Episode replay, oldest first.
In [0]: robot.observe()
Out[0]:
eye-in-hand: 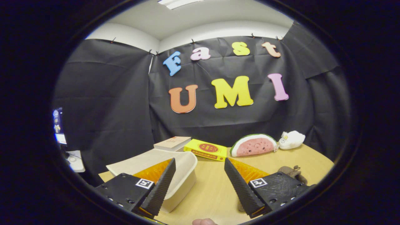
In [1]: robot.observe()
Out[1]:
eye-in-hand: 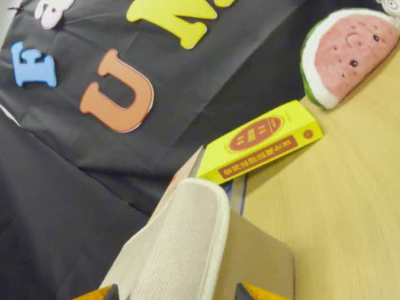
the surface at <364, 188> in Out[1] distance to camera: 0.24 metres
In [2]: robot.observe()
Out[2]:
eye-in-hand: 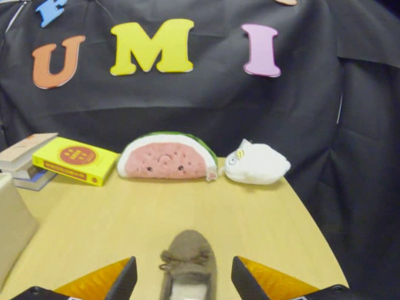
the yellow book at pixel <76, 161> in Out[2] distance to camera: 0.53 metres
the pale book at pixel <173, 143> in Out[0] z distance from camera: 0.63 metres
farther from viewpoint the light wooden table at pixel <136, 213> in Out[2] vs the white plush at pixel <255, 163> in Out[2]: The white plush
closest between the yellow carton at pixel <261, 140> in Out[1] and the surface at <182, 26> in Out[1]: The yellow carton at pixel <261, 140> in Out[1]
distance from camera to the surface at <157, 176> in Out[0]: 0.08 metres
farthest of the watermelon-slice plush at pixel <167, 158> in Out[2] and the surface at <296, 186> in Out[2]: The surface at <296, 186> in Out[2]
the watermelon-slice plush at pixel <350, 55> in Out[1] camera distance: 0.34 metres
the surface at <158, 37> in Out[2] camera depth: 0.69 metres
